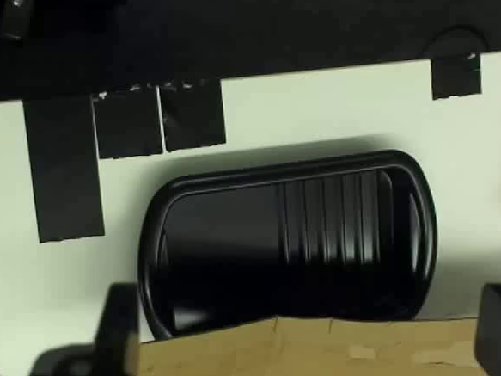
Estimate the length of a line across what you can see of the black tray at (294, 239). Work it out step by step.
Physical span ≈ 25.0 cm
Edges: (139, 255), (435, 231)
Apparent span = √((435 − 139)² + (255 − 231)²) = 297 px
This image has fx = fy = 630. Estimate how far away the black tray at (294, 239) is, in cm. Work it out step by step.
Distance from the camera = focal length × physical span ÷ apparent span = 630 × 25.0 ÷ 297 = 53.0 cm
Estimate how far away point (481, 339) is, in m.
0.158
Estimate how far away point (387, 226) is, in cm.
55.0
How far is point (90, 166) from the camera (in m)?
0.483
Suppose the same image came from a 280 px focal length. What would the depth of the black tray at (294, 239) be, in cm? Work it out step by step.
Distance from the camera = focal length × physical span ÷ apparent span = 280 × 25.0 ÷ 297 = 23.6 cm
